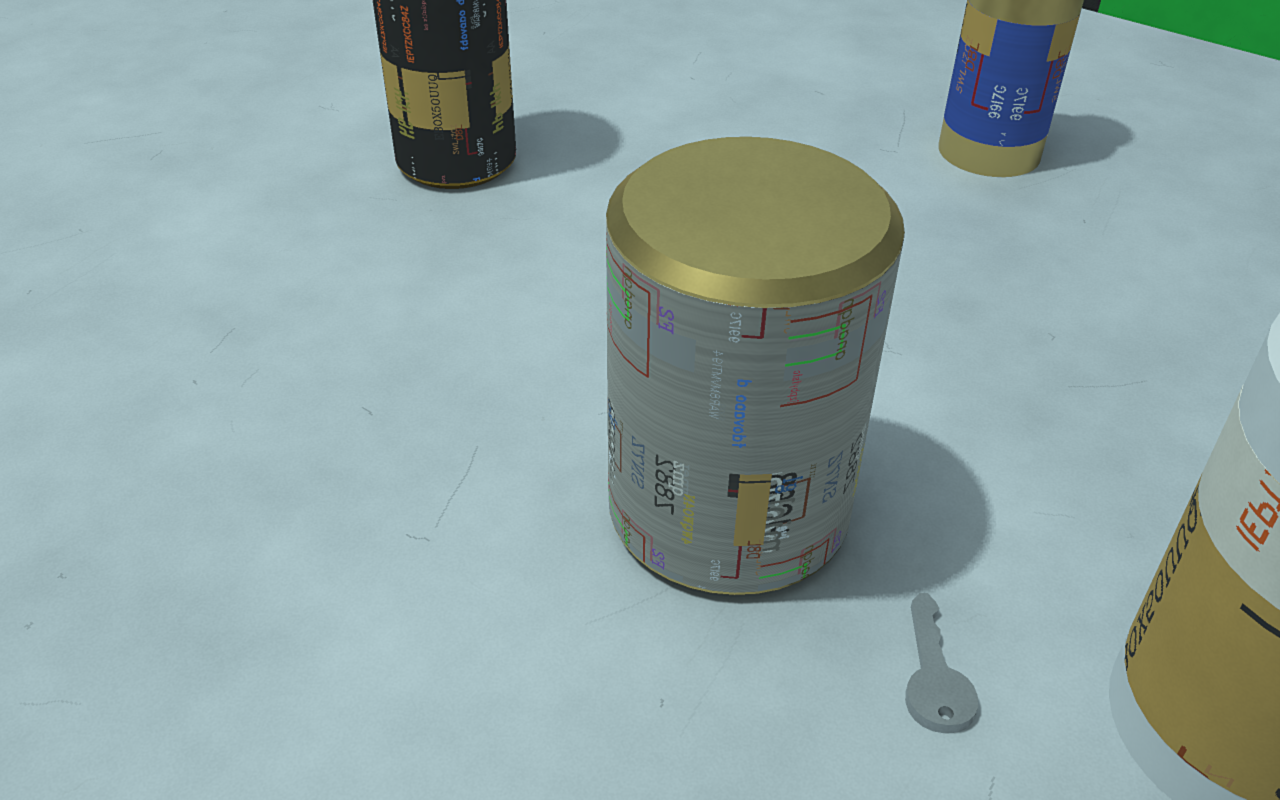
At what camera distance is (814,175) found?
0.297m

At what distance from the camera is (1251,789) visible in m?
0.269

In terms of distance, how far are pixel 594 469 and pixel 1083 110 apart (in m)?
0.338

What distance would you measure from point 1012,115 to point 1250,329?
0.432 ft

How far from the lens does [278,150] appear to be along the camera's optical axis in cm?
52.3

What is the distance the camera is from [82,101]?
1.824 feet

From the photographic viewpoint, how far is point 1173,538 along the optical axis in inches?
11.04

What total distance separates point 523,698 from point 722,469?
0.265 feet

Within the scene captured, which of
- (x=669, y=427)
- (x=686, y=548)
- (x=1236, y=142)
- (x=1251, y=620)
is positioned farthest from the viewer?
(x=1236, y=142)

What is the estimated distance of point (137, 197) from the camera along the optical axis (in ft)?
1.614

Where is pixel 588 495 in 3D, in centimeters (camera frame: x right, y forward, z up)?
(-1.6, 36.4, -3.0)

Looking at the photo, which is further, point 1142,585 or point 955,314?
point 955,314

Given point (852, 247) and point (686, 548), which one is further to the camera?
point (686, 548)

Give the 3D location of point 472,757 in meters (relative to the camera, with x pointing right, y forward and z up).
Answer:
(-0.042, 0.294, -0.090)

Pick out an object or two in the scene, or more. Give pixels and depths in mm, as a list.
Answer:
- key (937, 678): 309 mm

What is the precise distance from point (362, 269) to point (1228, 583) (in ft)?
1.063

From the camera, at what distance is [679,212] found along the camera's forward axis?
28.3cm

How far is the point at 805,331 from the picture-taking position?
0.269 m
